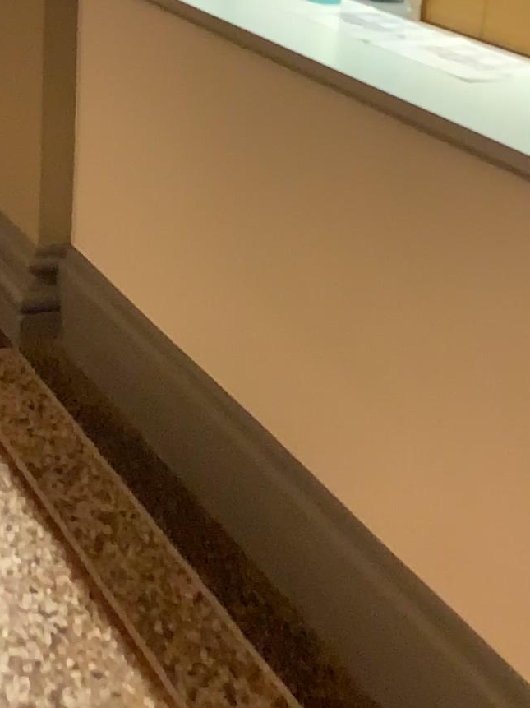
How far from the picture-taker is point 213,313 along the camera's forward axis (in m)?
2.66

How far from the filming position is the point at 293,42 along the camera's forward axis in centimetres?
218

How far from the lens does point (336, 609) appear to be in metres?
2.26

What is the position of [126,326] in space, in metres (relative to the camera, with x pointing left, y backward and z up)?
(0.31, -2.99, 0.06)

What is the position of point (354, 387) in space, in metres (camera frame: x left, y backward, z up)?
(-0.15, -2.20, -0.06)

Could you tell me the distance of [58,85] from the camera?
314cm

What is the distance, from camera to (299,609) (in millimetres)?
2359

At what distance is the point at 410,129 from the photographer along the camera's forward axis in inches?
75.4

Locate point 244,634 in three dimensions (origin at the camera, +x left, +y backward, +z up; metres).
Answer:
(0.04, -2.33, -0.48)

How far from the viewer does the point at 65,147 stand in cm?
319

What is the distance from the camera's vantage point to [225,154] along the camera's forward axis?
250cm

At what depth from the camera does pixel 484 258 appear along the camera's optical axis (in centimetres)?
184
